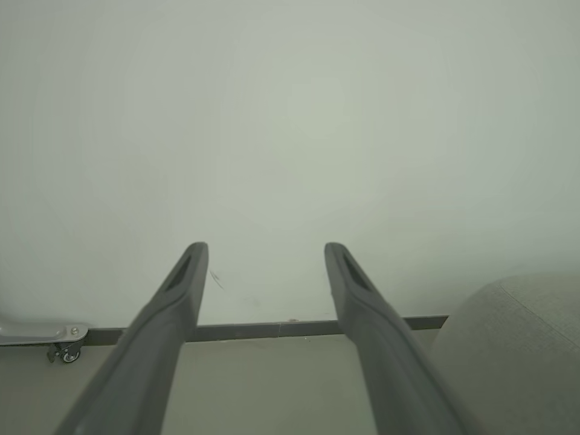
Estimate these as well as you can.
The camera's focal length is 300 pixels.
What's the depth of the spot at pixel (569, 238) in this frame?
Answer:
around 80.6 cm
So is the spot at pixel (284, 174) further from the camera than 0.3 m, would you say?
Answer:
yes
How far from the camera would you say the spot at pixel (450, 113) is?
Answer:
around 60.1 cm
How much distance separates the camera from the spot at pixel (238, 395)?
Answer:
around 58.8 cm
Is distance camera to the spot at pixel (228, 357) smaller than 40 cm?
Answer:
no
